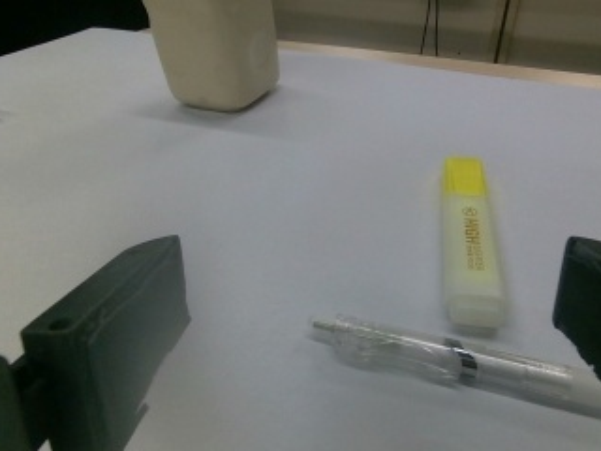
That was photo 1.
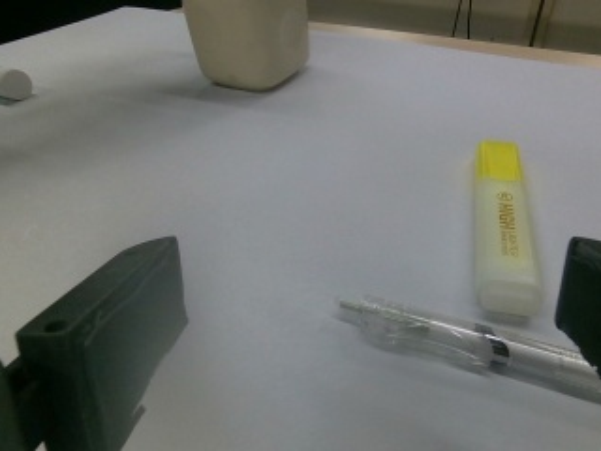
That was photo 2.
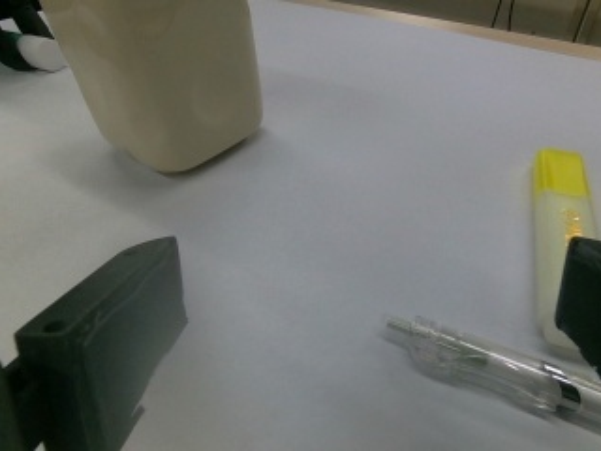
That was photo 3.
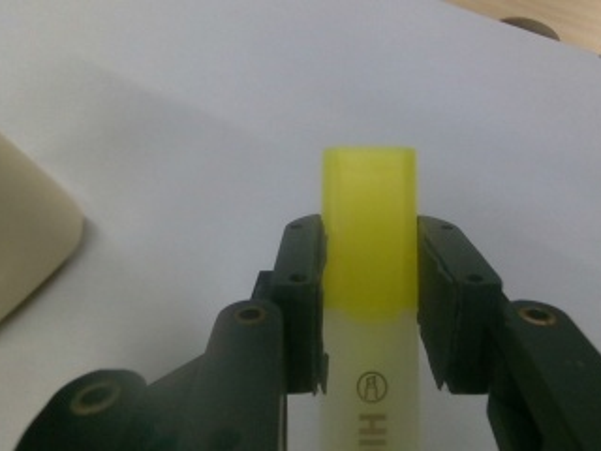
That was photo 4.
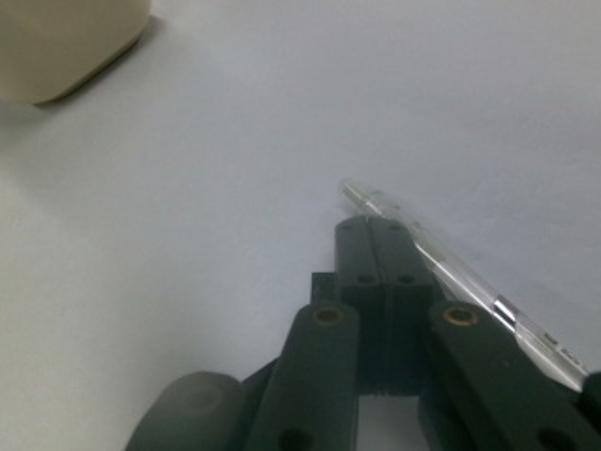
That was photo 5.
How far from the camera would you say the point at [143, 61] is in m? 0.191 meters
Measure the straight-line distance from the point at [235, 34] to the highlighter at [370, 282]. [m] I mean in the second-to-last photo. 0.221 meters
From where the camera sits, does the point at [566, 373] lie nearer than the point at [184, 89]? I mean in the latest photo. yes
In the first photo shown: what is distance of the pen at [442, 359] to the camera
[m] 0.148 meters
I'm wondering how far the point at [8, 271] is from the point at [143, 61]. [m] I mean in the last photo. 0.105 meters
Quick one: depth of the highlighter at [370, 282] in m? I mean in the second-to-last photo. 0.093 meters
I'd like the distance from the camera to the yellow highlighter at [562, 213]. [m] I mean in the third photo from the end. 0.171 meters
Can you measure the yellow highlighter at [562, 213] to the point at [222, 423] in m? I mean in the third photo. 0.161 meters
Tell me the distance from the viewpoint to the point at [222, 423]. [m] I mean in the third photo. 0.132 meters
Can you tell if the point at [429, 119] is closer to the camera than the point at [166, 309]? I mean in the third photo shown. no
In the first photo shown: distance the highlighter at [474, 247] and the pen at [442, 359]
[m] 0.056 meters
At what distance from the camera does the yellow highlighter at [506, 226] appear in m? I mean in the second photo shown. 0.173 meters
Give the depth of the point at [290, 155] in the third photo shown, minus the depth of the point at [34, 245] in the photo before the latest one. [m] 0.075 meters
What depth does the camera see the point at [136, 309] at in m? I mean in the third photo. 0.072 meters
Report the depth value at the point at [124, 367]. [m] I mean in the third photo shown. 0.069 meters
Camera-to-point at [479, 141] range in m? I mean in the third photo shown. 0.241 meters
